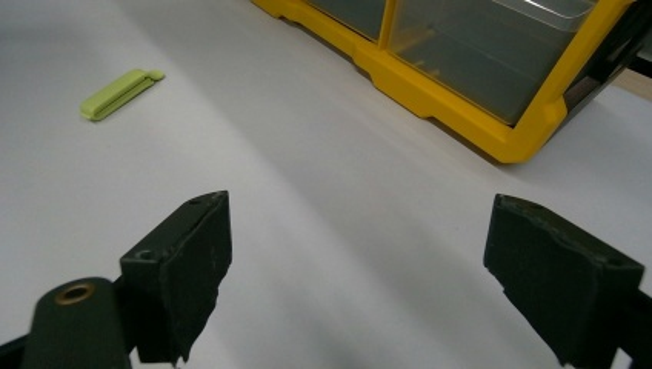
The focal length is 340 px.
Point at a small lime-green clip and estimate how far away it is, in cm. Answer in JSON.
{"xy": [137, 80], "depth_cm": 24.7}
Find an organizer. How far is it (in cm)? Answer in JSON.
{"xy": [492, 65], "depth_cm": 20.5}
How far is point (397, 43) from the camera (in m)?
0.252
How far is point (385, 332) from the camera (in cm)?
15.7
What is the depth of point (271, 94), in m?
0.262
